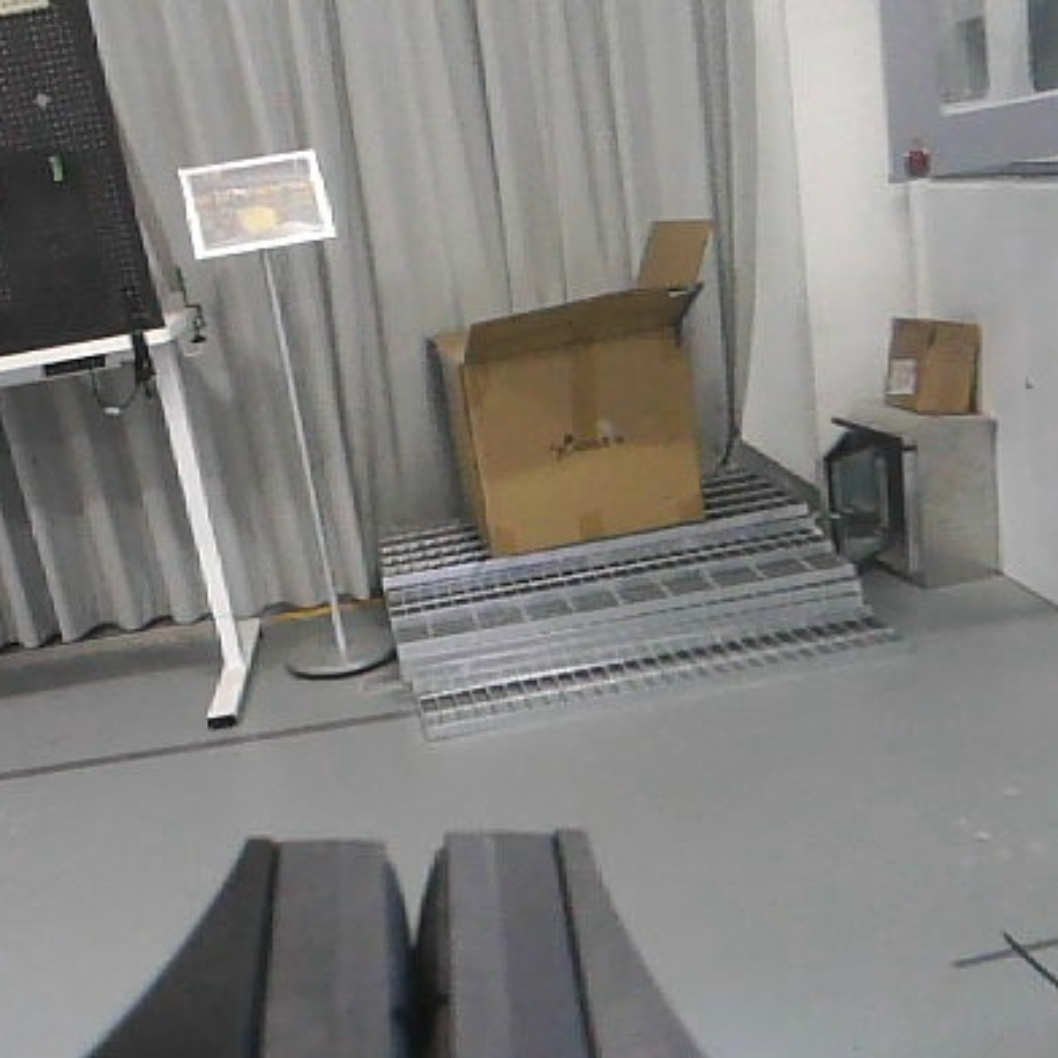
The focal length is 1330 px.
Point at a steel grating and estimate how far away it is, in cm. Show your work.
Pixel: (732, 595)
Endpoints: (397, 640), (834, 555)
Apparent size = √((834 - 397)² + (640 - 555)²) = 445 px
True size ≈ 93.8 cm
Distance from the camera = focal length × true size / apparent size = 1330 × 93.8 / 445 = 280.3 cm
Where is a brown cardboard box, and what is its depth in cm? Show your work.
Pixel: (932, 357)
Endpoints: (930, 414), (935, 322)
Apparent size = √((935 - 930)² + (414 - 322)²) = 92 px
True size ≈ 19.3 cm
Distance from the camera = focal length × true size / apparent size = 1330 × 19.3 / 92 = 279.0 cm
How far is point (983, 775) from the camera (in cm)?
209.3
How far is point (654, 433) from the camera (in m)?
2.869
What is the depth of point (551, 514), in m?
2.892
